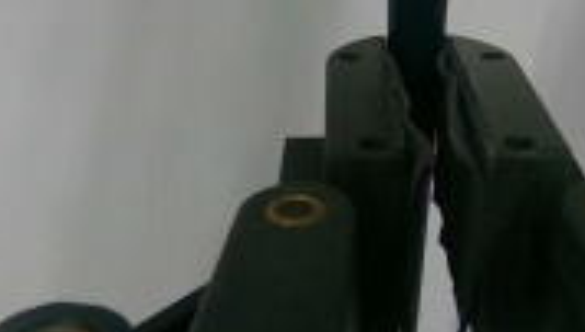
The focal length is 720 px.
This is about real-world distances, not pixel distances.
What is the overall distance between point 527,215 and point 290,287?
2.8 centimetres

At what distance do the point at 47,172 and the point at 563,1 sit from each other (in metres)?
0.130

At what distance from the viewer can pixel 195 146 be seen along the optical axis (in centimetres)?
17.3

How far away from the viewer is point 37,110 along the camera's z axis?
0.180 m

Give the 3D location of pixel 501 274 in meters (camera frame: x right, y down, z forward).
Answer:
(0.023, 0.012, 0.078)

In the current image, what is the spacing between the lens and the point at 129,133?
0.176m

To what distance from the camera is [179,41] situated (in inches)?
6.85

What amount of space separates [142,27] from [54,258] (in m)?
0.059

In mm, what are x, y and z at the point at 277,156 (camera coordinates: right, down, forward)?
(-3, -2, 170)

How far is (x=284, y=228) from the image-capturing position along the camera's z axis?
73 mm

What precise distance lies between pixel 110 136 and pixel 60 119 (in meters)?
0.013

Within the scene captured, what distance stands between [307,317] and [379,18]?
0.115 meters

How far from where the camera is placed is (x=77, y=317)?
0.067 metres

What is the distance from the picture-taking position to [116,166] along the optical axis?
17.7cm

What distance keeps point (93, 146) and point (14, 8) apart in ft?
0.131

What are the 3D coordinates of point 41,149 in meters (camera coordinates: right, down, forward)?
(-0.060, -0.004, 0.180)

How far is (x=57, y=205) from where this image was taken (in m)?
0.180

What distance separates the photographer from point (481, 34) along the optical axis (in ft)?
0.529
